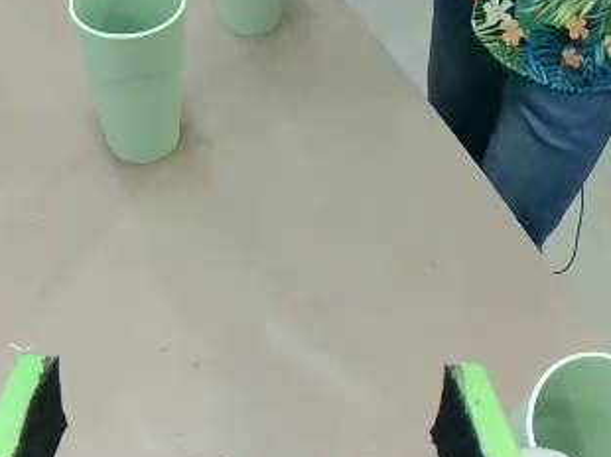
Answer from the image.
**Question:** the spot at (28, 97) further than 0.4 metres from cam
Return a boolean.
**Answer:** True

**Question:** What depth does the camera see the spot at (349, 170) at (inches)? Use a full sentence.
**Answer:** The range from the camera to the spot at (349, 170) is 24.7 inches.

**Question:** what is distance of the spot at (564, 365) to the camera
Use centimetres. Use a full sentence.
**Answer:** In this image, the depth of the spot at (564, 365) is roughly 36.4 centimetres.

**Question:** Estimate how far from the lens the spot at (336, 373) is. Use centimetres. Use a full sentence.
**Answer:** Along the camera's viewing axis, the spot at (336, 373) is 52.2 centimetres out.

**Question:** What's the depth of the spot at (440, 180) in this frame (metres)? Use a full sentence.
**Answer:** The spot at (440, 180) has a depth from the camera of 0.630 metres.

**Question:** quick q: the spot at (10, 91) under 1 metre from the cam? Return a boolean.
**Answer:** True

